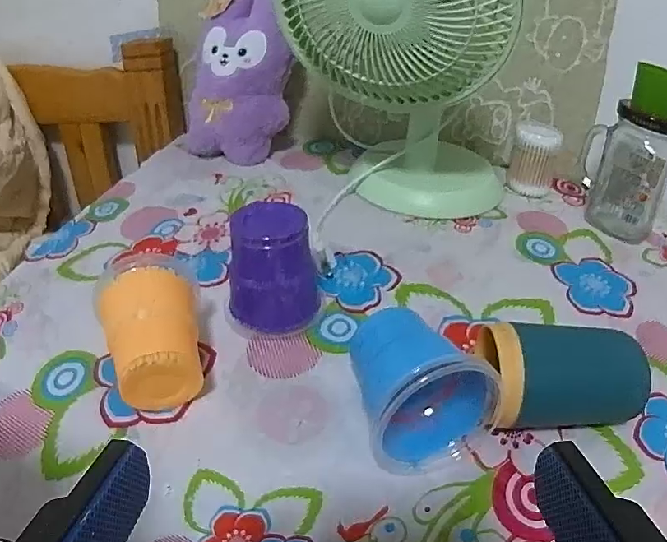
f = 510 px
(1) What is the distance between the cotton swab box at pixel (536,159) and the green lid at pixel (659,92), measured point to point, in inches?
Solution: Approximately 6.6 in
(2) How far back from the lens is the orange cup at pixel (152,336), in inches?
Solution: Approximately 11.2 in
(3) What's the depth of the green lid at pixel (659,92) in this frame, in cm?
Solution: Approximately 40.3 cm
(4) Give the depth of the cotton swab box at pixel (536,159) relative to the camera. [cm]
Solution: Approximately 53.5 cm
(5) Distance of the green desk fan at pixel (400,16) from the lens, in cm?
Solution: Approximately 36.6 cm
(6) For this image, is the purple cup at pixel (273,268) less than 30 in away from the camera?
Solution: Yep
